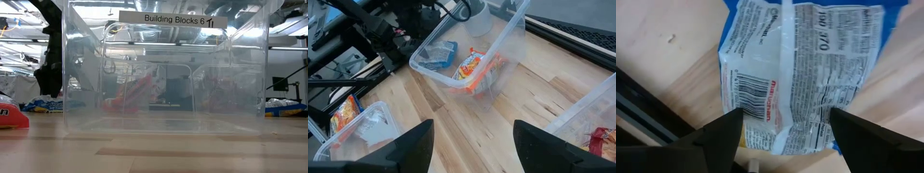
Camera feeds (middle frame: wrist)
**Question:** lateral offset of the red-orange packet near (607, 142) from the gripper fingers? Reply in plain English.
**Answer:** The lateral offset of the red-orange packet near (607, 142) from the gripper fingertips is 15.6 cm to the right.

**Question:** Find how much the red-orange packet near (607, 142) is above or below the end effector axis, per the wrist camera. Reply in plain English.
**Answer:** According to the wrist camera, the red-orange packet near (607, 142) sits relative to the claw's center line at 6.0 cm down.

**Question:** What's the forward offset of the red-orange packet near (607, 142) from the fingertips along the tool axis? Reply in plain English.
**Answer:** In the gripper's forward direction, the gap from the tips to the red-orange packet near (607, 142) measures 7.0 cm.

